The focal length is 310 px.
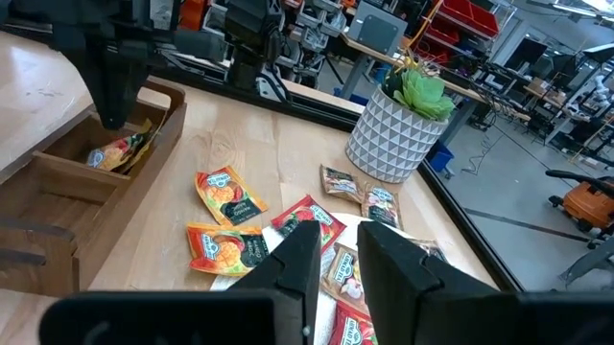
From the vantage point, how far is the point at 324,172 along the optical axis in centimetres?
46.8

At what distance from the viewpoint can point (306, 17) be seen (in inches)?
73.73

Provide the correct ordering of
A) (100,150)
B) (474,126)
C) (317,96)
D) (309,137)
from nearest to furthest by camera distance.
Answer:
(100,150)
(309,137)
(317,96)
(474,126)

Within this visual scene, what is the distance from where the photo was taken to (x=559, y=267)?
2274 millimetres

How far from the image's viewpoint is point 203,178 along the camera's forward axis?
0.356m

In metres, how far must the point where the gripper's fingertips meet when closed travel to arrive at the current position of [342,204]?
0.318

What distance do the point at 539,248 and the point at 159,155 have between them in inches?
115.30

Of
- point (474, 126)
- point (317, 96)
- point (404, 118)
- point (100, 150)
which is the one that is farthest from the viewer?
point (474, 126)

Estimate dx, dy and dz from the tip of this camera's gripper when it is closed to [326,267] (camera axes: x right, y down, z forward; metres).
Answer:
(0.009, 0.077, 0.209)

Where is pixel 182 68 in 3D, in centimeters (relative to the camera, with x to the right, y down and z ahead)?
(-20.5, -17.4, 50.8)

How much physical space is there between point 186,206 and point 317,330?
174 millimetres

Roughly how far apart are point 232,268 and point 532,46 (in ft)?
18.128

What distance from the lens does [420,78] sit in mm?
468

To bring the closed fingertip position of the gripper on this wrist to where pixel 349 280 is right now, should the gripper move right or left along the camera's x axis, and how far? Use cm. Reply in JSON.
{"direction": "right", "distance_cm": 3.2}

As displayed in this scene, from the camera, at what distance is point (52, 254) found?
0.622ft

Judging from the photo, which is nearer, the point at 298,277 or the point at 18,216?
the point at 298,277

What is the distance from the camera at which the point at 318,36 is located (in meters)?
1.950

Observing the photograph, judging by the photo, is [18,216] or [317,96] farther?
[317,96]

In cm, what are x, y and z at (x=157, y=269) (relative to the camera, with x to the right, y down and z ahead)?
(-12.3, 7.8, 25.4)

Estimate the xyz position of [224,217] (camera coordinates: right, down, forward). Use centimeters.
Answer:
(-8.6, 4.5, 32.5)

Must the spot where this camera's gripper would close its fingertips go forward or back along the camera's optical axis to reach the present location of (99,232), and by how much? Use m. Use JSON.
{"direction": "forward", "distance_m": 0.106}

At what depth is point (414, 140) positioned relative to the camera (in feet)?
1.555

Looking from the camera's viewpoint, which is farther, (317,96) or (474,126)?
(474,126)

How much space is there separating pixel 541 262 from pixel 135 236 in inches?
109.14

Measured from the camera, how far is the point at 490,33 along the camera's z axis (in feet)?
11.251

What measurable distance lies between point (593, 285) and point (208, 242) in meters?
2.943

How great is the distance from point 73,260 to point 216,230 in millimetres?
124
